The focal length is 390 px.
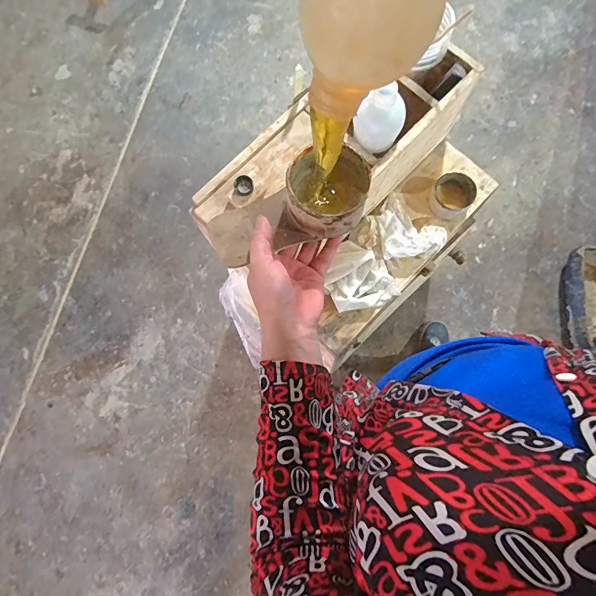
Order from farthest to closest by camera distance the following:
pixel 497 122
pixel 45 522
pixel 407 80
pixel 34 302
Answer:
pixel 497 122
pixel 34 302
pixel 45 522
pixel 407 80

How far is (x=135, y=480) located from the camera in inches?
49.04

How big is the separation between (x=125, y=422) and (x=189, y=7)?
1.618 metres

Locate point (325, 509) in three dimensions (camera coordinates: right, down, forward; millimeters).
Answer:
(23, 179, 332)

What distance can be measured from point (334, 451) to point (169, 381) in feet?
3.501

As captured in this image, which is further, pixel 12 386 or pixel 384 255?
pixel 12 386

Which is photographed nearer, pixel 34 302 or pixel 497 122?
pixel 34 302

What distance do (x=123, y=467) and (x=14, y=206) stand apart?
1.013 metres

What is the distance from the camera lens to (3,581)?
45.74 inches

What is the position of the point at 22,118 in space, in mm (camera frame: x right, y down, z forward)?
(-1046, -682, 1488)

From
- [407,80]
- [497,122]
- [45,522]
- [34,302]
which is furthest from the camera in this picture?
[497,122]

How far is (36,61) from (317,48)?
1.883 m

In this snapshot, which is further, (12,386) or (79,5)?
(79,5)

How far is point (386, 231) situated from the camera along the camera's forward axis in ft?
2.556

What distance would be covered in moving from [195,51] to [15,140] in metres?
0.763

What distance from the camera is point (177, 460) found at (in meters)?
1.253

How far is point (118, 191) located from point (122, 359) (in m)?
0.614

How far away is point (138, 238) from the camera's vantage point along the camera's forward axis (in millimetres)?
1425

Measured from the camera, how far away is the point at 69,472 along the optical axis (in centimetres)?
124.2

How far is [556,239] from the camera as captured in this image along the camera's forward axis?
55.88 inches

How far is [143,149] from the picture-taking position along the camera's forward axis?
1480 mm

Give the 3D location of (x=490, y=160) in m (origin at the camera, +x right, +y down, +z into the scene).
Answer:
(0.731, -0.522, 1.487)

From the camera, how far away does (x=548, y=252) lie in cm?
141.0
